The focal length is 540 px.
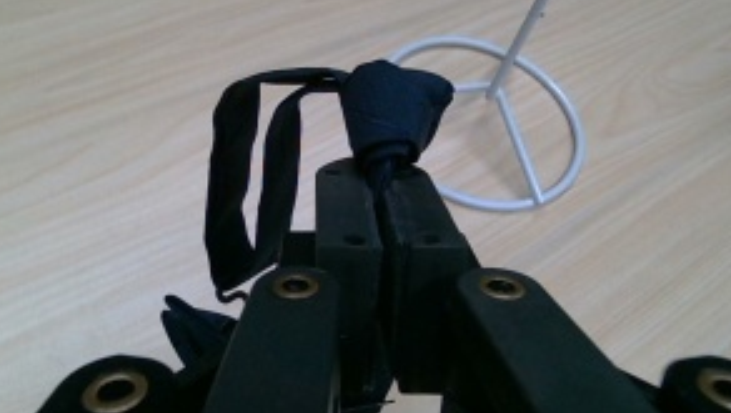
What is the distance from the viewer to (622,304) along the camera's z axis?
0.304m

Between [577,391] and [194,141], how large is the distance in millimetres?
274

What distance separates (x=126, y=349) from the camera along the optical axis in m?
0.235

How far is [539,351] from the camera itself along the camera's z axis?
0.214ft

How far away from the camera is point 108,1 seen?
340 mm

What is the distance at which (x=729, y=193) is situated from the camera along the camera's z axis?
1.214 ft

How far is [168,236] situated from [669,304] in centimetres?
27.4

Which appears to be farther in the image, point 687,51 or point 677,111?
point 687,51

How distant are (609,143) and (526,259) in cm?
11.5

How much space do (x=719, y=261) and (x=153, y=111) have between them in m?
0.345

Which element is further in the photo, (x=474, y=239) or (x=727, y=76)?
(x=727, y=76)

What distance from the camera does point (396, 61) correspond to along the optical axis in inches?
14.30

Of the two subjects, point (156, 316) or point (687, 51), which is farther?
point (687, 51)

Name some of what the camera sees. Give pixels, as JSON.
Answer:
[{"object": "black strap", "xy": [246, 173]}]

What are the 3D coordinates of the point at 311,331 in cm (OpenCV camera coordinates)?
(-0.7, 1.6, 6.7)

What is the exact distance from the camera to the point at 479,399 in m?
0.074

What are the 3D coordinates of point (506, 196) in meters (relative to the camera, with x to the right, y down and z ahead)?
(0.082, -0.006, 0.323)

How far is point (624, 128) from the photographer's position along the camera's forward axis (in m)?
0.374
